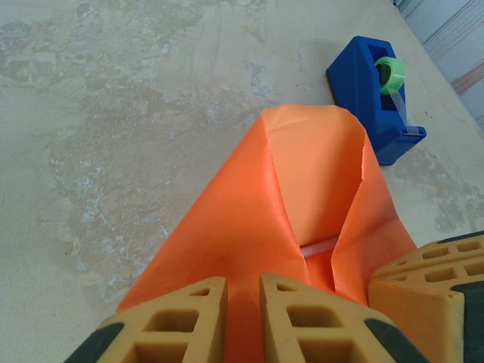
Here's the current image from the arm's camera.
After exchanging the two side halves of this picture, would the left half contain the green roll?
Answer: yes
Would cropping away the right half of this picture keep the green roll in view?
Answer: no
